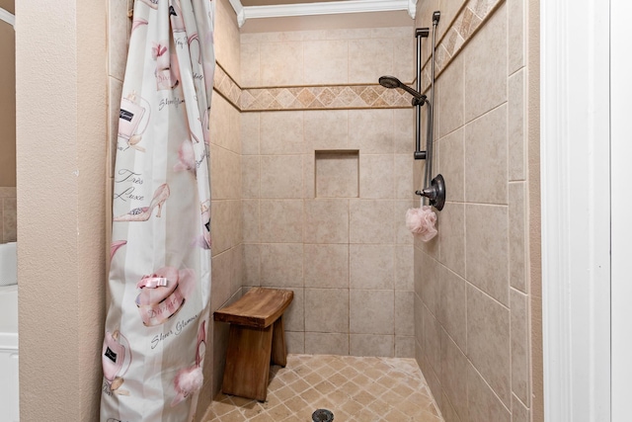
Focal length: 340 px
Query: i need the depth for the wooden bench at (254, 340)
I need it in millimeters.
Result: About 1390 mm
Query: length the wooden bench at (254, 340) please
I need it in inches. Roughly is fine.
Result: About 18 in
